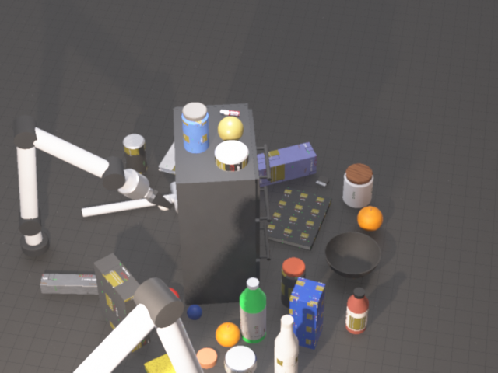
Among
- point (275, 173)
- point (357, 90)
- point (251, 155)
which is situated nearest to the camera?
point (251, 155)

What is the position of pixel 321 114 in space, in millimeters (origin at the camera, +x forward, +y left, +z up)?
(3669, -238, 236)

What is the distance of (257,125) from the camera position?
3.634 metres

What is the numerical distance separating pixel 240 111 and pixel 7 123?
3.379ft

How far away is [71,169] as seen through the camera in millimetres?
3495

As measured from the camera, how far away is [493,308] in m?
3.091

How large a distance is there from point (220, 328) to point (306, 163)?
683mm

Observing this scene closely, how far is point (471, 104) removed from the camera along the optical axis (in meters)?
3.698

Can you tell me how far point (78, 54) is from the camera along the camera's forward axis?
3.905m

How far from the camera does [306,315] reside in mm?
2905

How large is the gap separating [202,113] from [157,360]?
26.54 inches

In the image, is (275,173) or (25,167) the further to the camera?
(275,173)

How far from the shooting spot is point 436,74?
12.502 feet

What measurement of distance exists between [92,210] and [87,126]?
408mm

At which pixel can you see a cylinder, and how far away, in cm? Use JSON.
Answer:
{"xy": [207, 357], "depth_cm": 295.7}

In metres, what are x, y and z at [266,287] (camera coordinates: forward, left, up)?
(3.151, -0.049, -0.286)

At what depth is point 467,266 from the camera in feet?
10.497

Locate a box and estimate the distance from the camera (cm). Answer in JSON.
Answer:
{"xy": [116, 292], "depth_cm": 287.1}

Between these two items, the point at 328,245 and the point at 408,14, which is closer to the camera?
the point at 328,245
